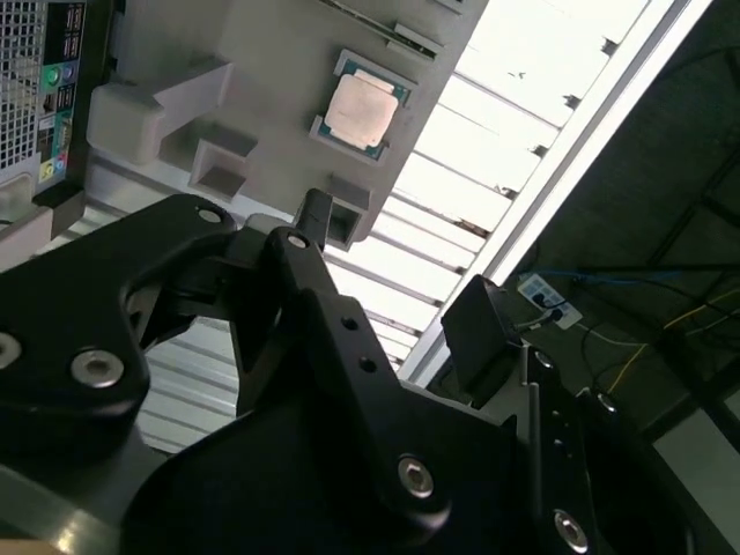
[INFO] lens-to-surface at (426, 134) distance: 34.6 centimeters
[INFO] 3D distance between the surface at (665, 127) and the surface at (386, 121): 110.5 centimeters
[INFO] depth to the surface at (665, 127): 111.8 centimeters
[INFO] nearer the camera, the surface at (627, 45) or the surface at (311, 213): the surface at (311, 213)
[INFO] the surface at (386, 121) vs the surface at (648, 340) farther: the surface at (648, 340)
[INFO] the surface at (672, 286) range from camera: 132.8 centimeters
